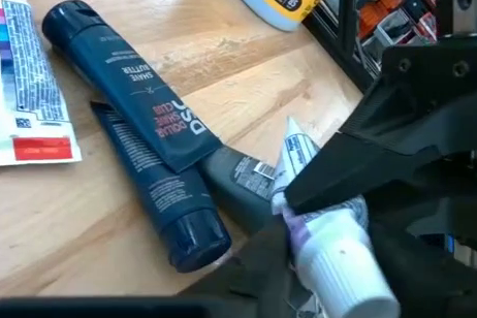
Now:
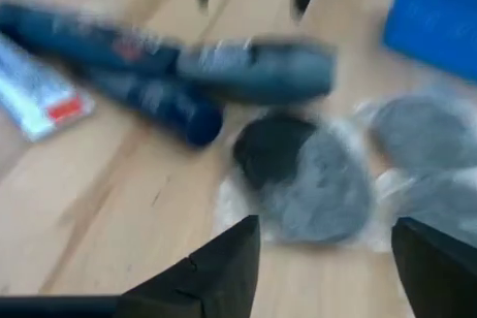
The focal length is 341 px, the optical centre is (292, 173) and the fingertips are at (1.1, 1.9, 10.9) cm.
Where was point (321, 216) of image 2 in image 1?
out of view
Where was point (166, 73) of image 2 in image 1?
[193, 165]
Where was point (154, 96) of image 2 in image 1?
[168, 195]
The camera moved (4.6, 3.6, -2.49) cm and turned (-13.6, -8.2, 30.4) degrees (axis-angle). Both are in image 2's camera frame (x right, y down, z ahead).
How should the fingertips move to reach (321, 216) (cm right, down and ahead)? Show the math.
Same point in image 1: out of view, so can't triangulate
Estimated depth ≈ 18.6 cm
Right of the camera = (x - centre x) · depth / focal length = (321 - 292) · 18.6 / 341 = 1.6 cm
Down from the camera = (y - centre y) · depth / focal length = (216 - 173) · 18.6 / 341 = 2.3 cm
From the fingertips = (right, down, depth) - fingertips = (1.6, 2.3, 18.6) - (1.1, 1.9, 10.9) = (0.5, 0.4, 7.7) cm
Between the fingers? no
